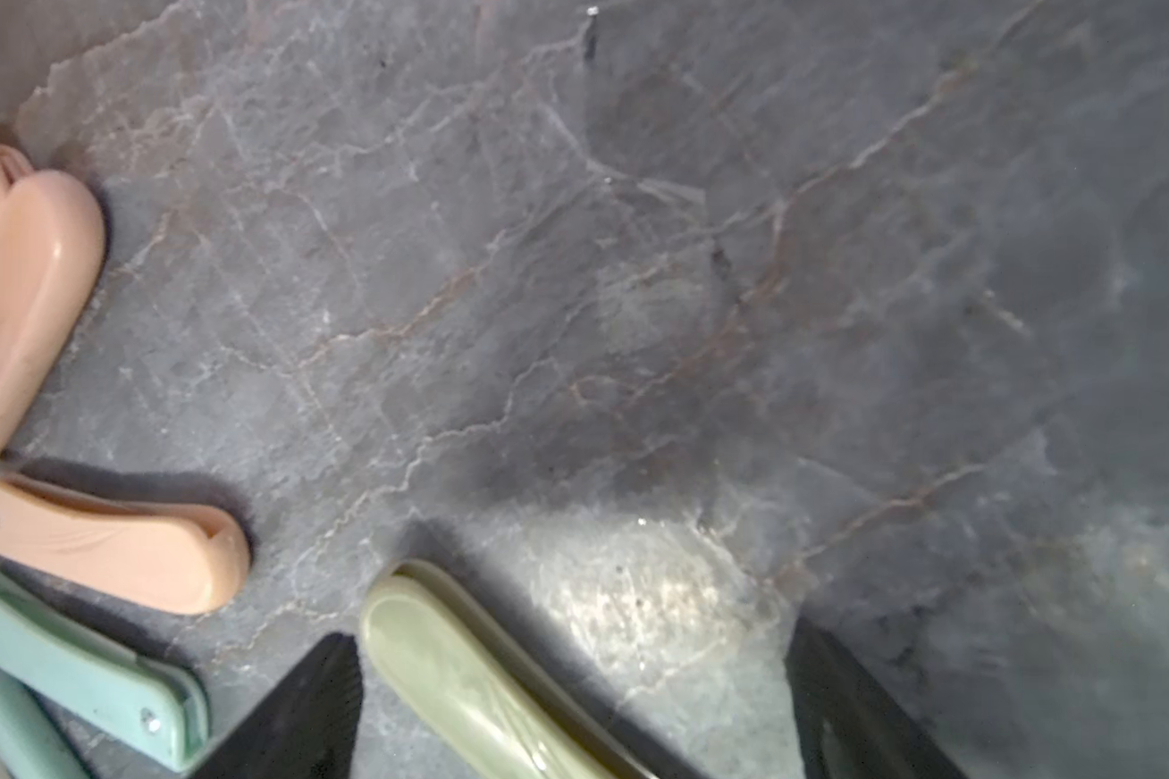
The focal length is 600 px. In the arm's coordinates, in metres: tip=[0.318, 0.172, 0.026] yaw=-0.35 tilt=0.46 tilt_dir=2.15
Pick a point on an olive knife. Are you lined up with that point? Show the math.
Olive knife: at (507, 733)
Spot straight below the gripper: (597, 624)
Gap right in the image ≈ -0.015 m
Gap up in the image ≈ -0.020 m
Image right, in the arm's axes = (cos(yaw), sin(yaw)) = (cos(-0.35), sin(-0.35)) = (0.939, -0.343)
Image up, in the arm's axes = (-sin(yaw), cos(yaw)) = (0.343, 0.939)
Move = gap right × image right + gap up × image up = -0.015 × (0.939, -0.343) + (-0.020) × (0.343, 0.939) = (-0.021, -0.014) m
Goal = tip + move = (0.318, 0.172) + (-0.021, -0.014) = (0.297, 0.158) m
Length of the move = √((-0.021)² + (-0.014)²) = 0.025 m
Lined up (within 0.02 m)? 0.025 ≥ 0.02, so no
